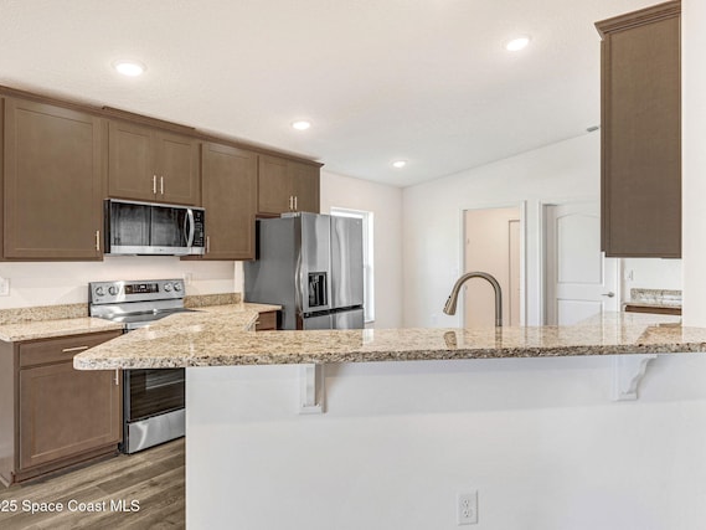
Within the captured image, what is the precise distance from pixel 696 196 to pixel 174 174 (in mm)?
3243

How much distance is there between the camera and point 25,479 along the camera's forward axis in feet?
8.50

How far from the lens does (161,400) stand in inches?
121

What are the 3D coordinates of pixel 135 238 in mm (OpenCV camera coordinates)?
(-1535, -185, 3207)

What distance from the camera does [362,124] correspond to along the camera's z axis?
374 centimetres

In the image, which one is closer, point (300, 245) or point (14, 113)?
point (14, 113)

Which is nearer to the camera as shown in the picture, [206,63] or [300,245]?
[206,63]

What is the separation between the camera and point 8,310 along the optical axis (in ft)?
9.49

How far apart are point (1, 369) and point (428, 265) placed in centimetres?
464

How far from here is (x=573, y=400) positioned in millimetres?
1450

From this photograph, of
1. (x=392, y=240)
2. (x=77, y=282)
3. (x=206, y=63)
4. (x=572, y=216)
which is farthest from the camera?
(x=392, y=240)

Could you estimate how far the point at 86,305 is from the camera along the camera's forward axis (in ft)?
10.5

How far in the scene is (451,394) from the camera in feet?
4.68

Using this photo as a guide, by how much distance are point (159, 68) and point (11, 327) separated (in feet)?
5.89

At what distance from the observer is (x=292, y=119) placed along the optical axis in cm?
348

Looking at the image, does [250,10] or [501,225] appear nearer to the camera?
[250,10]

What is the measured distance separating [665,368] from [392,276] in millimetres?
4743

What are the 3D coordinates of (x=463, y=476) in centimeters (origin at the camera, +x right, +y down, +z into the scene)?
(36, 69, 145)

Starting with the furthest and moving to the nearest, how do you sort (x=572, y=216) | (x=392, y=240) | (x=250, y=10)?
1. (x=392, y=240)
2. (x=572, y=216)
3. (x=250, y=10)

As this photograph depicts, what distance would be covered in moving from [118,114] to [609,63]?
2.98m

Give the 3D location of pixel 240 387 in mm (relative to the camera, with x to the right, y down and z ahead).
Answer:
(-349, 381, 1393)

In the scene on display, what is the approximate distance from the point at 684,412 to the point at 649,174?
949 mm

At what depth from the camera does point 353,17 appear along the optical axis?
2185 mm
